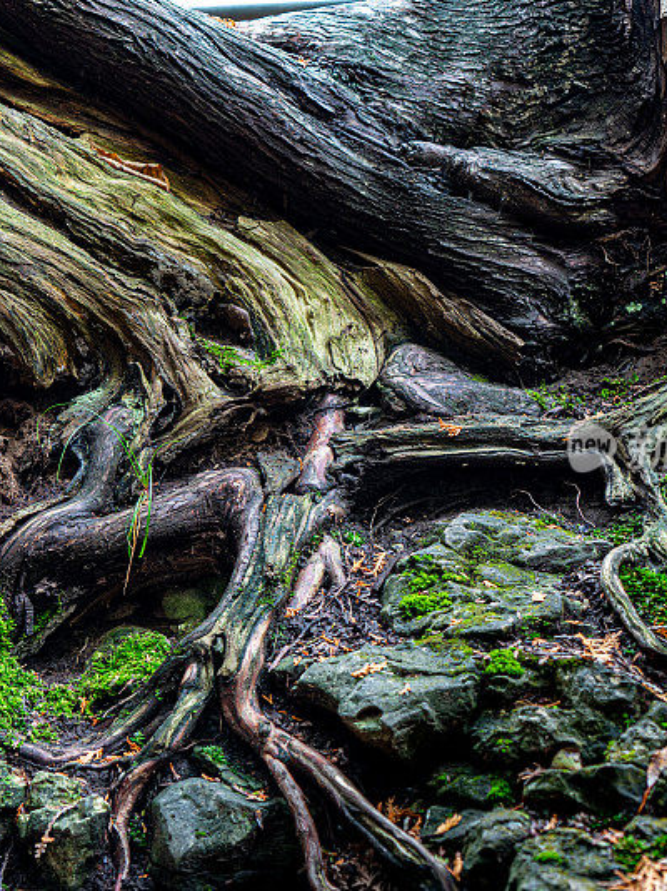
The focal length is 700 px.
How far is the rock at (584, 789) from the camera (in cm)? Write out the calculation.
Endpoints: (523, 789), (645, 789)
Actual size: about 39.2 cm
Size in pixels = 645 - 523 = 122 px
Depth = focal length * actual size / size in pixels = 700 * 39.2 / 122 = 224.9 cm
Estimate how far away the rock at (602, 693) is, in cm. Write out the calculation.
Endpoints: (555, 679), (648, 701)
Actual size: about 34.7 cm
Size in pixels = sqrt((648 - 555)^2 + (701 - 679)^2) = 96 px
Depth = focal length * actual size / size in pixels = 700 * 34.7 / 96 = 253.0 cm
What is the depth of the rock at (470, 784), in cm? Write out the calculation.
Endpoints: (427, 784), (512, 788)
Actual size: about 30.1 cm
Size in pixels = sqrt((512 - 427)^2 + (788 - 784)^2) = 85 px
Depth = focal length * actual size / size in pixels = 700 * 30.1 / 85 = 247.9 cm
